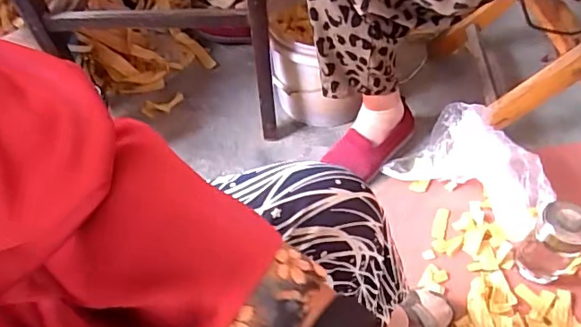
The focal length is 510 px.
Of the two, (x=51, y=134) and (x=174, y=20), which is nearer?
(x=51, y=134)

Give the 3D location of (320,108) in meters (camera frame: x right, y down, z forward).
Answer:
(0.059, -0.109, 1.022)

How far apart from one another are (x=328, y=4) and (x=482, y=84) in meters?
0.438

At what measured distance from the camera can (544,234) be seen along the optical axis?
2.524ft

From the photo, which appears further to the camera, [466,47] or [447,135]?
[466,47]

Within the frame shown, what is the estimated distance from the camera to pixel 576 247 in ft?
2.397

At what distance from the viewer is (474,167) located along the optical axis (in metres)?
0.890

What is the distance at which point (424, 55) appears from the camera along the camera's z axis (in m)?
1.265

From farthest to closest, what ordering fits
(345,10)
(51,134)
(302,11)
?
(302,11)
(345,10)
(51,134)

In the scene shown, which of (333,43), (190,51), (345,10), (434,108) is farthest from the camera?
(190,51)

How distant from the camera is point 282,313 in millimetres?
235

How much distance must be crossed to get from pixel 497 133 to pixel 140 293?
0.726 meters

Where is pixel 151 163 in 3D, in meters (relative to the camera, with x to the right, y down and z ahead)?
(-0.076, 0.000, 0.281)

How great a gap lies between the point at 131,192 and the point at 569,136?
3.305 ft

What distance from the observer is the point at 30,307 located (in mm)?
356

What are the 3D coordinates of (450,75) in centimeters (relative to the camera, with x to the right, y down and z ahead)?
(35.1, -19.2, 110.8)

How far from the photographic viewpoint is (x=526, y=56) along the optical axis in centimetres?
115.6

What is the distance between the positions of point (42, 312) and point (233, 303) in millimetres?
188

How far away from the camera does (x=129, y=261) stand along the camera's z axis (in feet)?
0.846

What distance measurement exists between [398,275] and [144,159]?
1.189ft

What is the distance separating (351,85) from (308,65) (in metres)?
0.109

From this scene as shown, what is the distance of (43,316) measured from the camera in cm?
35.3

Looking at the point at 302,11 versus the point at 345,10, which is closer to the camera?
the point at 345,10
